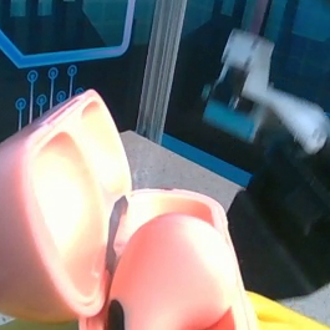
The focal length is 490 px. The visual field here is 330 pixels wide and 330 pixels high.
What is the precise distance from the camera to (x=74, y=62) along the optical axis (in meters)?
0.732

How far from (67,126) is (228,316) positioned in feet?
0.110

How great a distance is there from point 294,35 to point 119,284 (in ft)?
2.352

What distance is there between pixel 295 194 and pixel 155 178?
0.525 m

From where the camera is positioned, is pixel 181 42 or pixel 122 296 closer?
pixel 122 296

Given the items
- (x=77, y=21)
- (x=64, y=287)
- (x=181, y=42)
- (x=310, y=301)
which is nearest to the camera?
(x=64, y=287)

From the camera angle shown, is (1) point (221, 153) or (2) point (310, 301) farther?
(1) point (221, 153)

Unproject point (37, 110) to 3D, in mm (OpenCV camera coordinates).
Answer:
(-189, -82, 714)

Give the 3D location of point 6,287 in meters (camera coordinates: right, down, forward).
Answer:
(-0.016, 0.012, 0.050)

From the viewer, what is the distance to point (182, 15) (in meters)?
0.817

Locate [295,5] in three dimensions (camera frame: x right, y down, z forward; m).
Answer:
(0.190, -0.233, 0.701)

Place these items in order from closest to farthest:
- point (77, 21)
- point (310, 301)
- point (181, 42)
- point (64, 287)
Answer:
1. point (64, 287)
2. point (310, 301)
3. point (77, 21)
4. point (181, 42)

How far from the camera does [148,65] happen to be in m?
0.859

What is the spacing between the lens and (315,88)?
71.5cm

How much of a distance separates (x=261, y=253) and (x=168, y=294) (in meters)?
0.191

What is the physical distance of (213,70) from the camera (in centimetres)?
81.5

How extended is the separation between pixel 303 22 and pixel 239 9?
0.353 ft

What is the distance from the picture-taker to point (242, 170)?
829 millimetres

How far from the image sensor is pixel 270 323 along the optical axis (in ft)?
0.234

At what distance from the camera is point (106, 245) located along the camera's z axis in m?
0.066

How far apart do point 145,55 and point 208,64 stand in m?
0.115

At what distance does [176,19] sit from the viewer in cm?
81.8

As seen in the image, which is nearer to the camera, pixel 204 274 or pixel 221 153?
pixel 204 274
